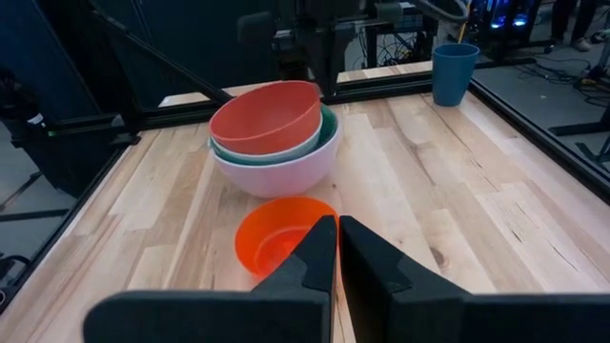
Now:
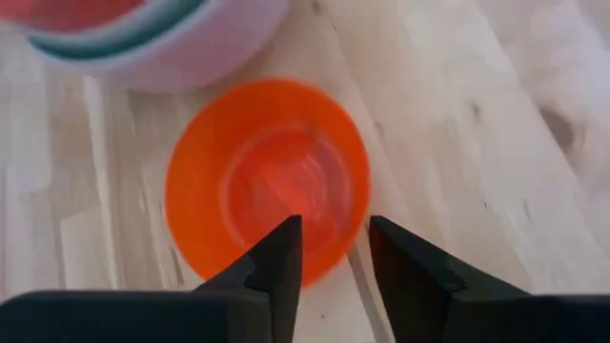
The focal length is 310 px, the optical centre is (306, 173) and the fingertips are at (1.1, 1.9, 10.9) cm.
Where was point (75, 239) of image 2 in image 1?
[150, 259]
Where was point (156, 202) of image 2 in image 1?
[213, 250]
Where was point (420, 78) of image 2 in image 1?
[377, 224]
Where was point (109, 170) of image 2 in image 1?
[192, 228]
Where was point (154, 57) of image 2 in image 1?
[261, 171]
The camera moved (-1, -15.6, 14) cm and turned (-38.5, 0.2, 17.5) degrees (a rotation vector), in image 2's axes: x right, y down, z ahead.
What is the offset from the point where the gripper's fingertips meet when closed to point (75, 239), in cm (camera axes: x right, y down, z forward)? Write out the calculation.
Same point in image 1: (150, 259)
Lens distortion: small
With the camera's turn undone = (150, 259) rotated by (38.5, -0.2, -17.5) degrees = (150, 91)
Shift in y = 91 − 239 = -148 px
Pixels from centre = 91 − 173 = -82 px
Depth = (focal length × move down − pixels from centre × move ahead) / shift = (310 × (-15.6) − (-82) × 14) / (-148) = (-4836 − (-1148)) / (-148) = -3688 / (-148) = 24.9 cm
Right of the camera ≈ -18.8 cm
Down from the camera ≈ 5.3 cm
Offset = (right, down, depth) − fingertips = (-18.8, 5.3, 24.9) − (1.1, 1.9, 10.9) = (-19.9, 3.4, 14.0) cm
If I closed now, would that point be between the fingertips? no
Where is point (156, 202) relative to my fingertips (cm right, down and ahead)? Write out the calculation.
Same point in image 1: (213, 250)
Lens distortion: small
With the camera's turn undone = (213, 250) rotated by (38.5, -0.2, -17.5) degrees = (204, 62)
Shift in y = 62 − 202 = -140 px
Pixels from centre = 62 − 173 = -111 px
Depth = (focal length × move down − pixels from centre × move ahead) / shift = (310 × (-15.6) − (-111) × 14) / (-140) = (-4836 − (-1554)) / (-140) = -3282 / (-140) = 23.4 cm
Right of the camera = (x − centre x) × depth / focal length = (156 − 306) × 23.4 / 310 = -11.3 cm
Down from the camera = (y − centre y) × depth / focal length = (202 − 173) × 23.4 / 310 = 2.2 cm
Offset = (right, down, depth) − fingertips = (-11.3, 2.2, 23.4) − (1.1, 1.9, 10.9) = (-12.4, 0.3, 12.5) cm
If I closed now, would that point be between the fingertips? no
